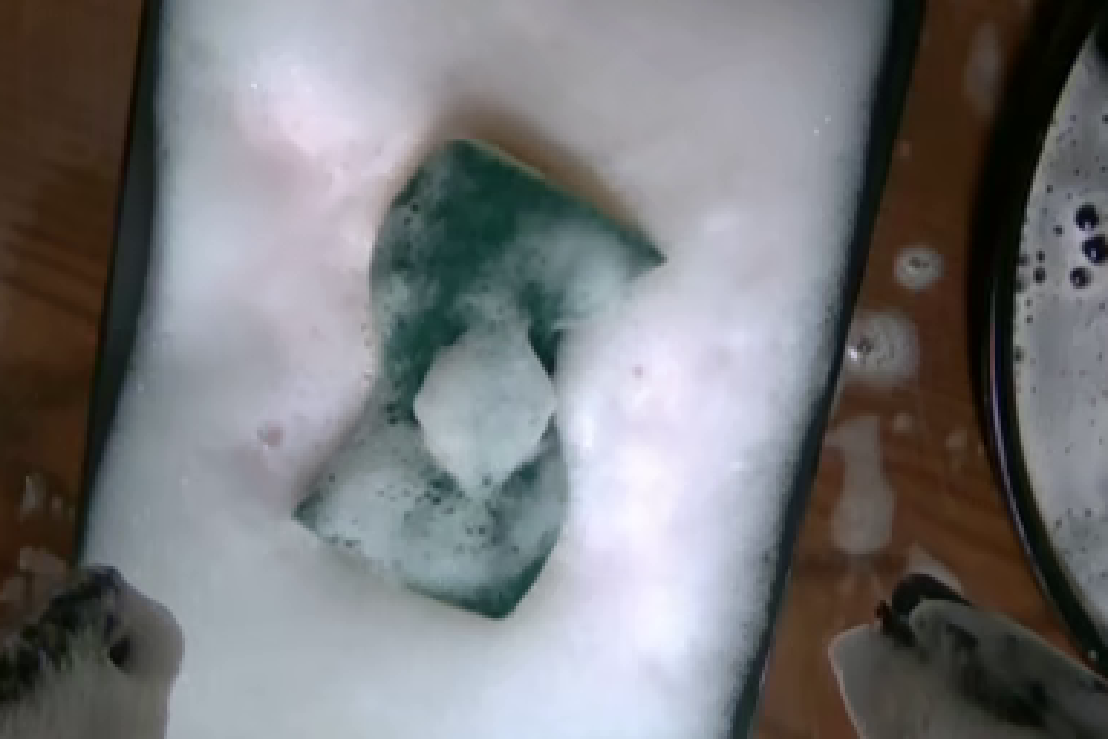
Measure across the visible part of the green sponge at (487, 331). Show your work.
Physical size ≈ 11.4 cm
Opposite edges: (396, 581), (543, 180)
Size in the image = √((543 - 396)² + (581 - 180)²) = 427 px
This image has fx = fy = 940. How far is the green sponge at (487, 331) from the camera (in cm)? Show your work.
Depth = focal length · physical size / size in the image = 940 · 11.4 / 427 = 25.1 cm
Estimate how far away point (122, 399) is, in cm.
24.1
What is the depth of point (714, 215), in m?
0.243
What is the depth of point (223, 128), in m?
0.231
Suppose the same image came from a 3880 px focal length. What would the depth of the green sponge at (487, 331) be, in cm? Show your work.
Depth = focal length · physical size / size in the image = 3880 · 11.4 / 427 = 103.6 cm
